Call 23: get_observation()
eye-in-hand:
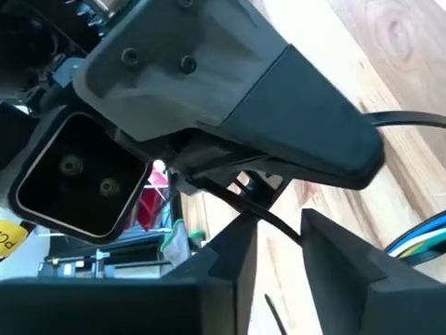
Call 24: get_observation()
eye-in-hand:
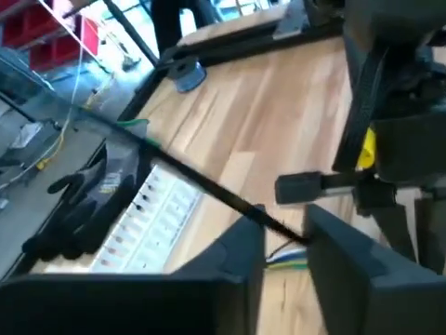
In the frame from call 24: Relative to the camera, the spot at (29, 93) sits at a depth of 147.2 inches.
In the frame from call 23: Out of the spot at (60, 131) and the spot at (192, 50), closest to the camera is the spot at (192, 50).
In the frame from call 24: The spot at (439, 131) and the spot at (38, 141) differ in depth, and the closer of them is the spot at (439, 131).
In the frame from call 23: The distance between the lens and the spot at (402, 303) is 1.8 inches.
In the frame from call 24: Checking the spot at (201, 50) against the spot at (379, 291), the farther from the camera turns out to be the spot at (201, 50).
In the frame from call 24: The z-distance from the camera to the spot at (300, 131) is 14.9 inches.
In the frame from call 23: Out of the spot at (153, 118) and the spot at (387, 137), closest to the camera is the spot at (153, 118).
